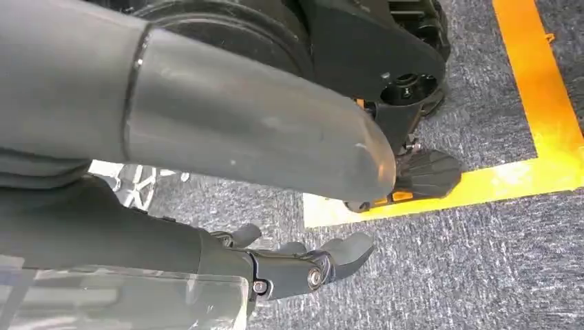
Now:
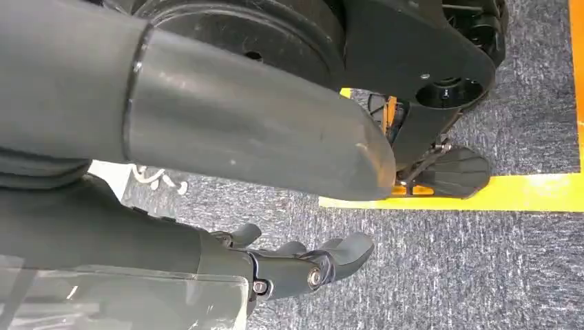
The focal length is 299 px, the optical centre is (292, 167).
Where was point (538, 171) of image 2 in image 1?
[502, 162]
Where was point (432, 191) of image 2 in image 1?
[411, 195]
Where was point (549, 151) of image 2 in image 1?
[507, 142]
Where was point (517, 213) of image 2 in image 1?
[492, 203]
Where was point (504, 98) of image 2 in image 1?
[459, 101]
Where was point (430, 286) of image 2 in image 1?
[426, 288]
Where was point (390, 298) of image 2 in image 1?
[389, 308]
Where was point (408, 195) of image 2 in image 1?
[389, 203]
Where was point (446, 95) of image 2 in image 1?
[407, 93]
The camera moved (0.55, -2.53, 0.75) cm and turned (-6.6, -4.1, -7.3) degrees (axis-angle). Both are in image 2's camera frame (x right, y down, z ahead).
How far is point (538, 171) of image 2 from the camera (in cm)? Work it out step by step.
Same point in image 1: (502, 162)
Lens distortion: small
Corrected for the turn = (502, 162) rotated by (6.6, 4.1, 7.3) degrees = (538, 156)
Disparity in y = 156 - 171 = -15 px
Pixels from centre = 156 - 167 = -11 px
Depth = (focal length · move down - pixels from centre · move ahead) / disparity = (299 · (-2.53) - (-11) · 0.75) / (-15) = (-756.47 - (-8.25)) / (-15) = -748.22 / (-15) = 49.9 cm
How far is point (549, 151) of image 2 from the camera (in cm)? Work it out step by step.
Same point in image 1: (507, 142)
Lens distortion: small
Corrected for the turn = (507, 142) rotated by (6.6, 4.1, 7.3) degrees = (548, 136)
Disparity in y = 136 - 151 = -15 px
Pixels from centre = 136 - 167 = -31 px
Depth = (focal length · move down - pixels from centre · move ahead) / disparity = (299 · (-2.53) - (-31) · 0.75) / (-15) = (-756.47 - (-23.25)) / (-15) = -733.22 / (-15) = 48.9 cm
